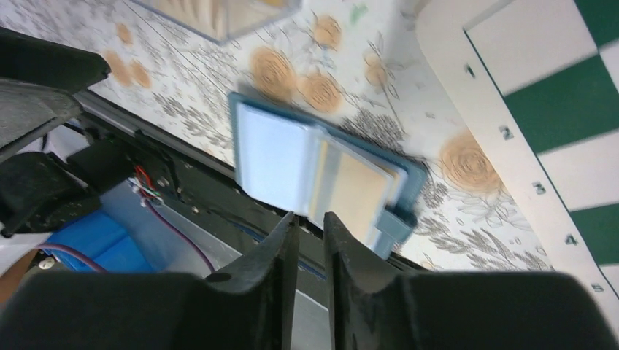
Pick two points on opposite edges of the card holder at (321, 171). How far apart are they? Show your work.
Physical size: about 15.8 cm
Edges: (232, 135), (414, 217)
Size in the image = sqrt((414 - 232)^2 + (217 - 135)^2) = 200 px
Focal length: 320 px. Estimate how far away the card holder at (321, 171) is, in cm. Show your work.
Distance from the camera = focal length * physical size / size in the image = 320 * 15.8 / 200 = 25.3 cm
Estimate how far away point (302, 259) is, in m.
0.351
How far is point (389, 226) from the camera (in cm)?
22.5
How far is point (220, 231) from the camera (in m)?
0.419
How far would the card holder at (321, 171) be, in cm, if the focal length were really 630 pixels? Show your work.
Distance from the camera = focal length * physical size / size in the image = 630 * 15.8 / 200 = 49.8 cm
